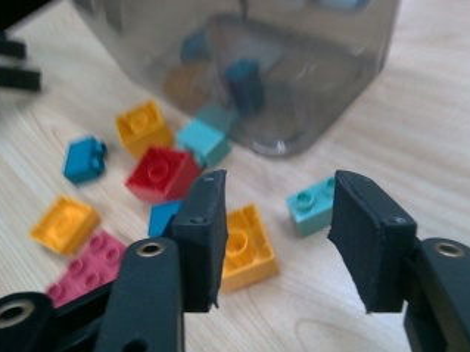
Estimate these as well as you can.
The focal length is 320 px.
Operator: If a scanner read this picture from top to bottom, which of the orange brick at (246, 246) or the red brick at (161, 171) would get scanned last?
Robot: the orange brick
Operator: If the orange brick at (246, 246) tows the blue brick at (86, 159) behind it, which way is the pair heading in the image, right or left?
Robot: right
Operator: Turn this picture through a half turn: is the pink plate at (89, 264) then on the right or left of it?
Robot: right
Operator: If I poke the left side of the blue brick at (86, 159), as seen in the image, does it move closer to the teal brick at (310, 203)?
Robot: yes
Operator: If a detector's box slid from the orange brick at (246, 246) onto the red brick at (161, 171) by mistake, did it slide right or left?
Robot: left
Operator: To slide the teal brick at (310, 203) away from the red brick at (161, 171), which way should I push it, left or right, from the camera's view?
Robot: right
